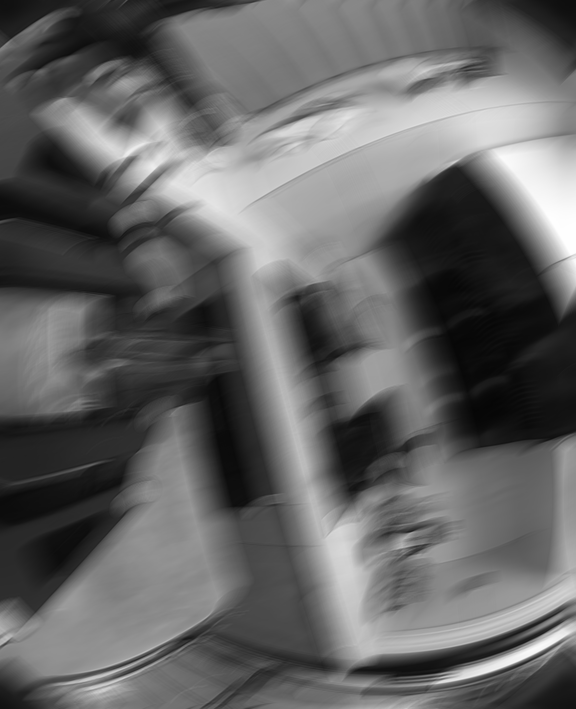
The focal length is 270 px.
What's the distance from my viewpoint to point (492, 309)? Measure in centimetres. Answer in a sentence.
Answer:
Point (492, 309) lies at roughly 60.4 centimetres from the camera.
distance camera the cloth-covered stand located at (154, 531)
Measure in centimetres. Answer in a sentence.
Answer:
The distance from the camera to the cloth-covered stand located at (154, 531) comes out to 27.6 centimetres.
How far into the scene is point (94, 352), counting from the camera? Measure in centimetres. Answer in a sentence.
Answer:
The estimated depth of point (94, 352) from the camera is 12.6 centimetres.
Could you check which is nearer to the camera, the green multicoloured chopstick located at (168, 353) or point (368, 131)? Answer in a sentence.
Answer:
Of the green multicoloured chopstick located at (168, 353) and point (368, 131), the shallower in depth is the green multicoloured chopstick located at (168, 353).
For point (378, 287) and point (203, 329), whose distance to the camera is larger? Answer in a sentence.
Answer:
In this photo, of point (378, 287) and point (203, 329), the more distant one is point (378, 287).
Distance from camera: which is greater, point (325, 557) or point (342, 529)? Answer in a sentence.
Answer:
As for point (325, 557) and point (342, 529), the farther away is point (342, 529).
